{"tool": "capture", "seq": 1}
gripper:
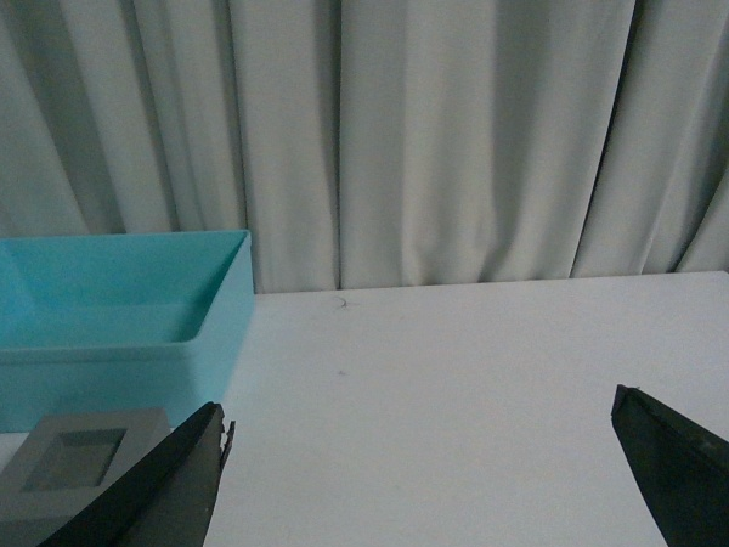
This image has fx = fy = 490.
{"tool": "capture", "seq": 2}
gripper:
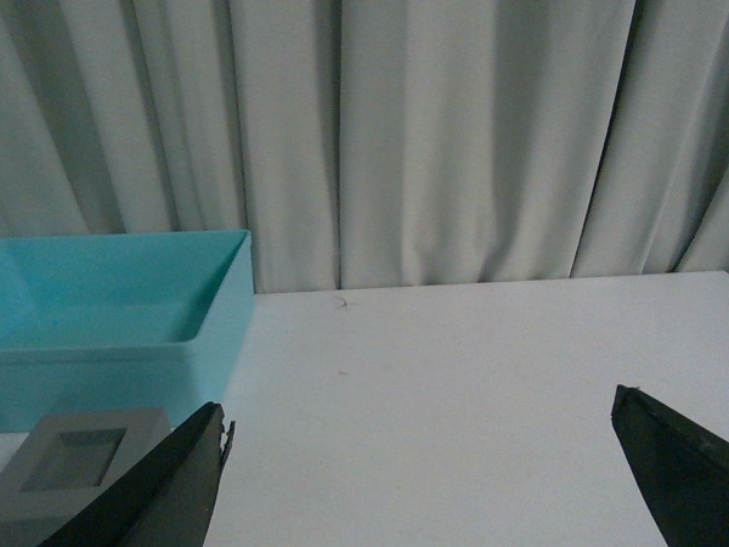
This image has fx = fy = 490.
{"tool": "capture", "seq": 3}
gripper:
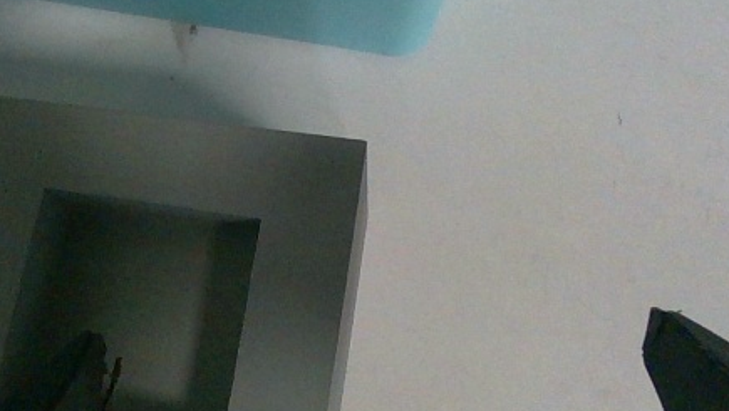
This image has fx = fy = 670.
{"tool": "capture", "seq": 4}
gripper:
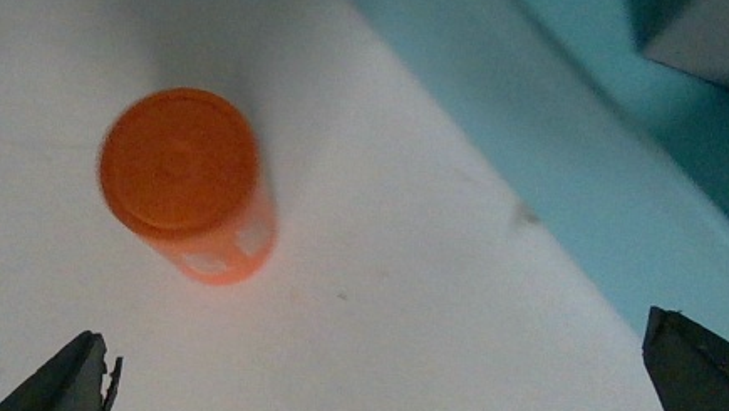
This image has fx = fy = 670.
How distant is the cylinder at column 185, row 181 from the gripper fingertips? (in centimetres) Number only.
9.5
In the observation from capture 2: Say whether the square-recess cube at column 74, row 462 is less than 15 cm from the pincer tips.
No.
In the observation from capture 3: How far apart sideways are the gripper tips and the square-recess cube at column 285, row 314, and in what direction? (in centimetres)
left 1.0
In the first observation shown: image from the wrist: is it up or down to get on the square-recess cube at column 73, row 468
down
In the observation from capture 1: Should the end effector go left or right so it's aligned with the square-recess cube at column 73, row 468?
left
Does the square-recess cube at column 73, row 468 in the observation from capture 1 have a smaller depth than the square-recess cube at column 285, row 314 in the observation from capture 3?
No.
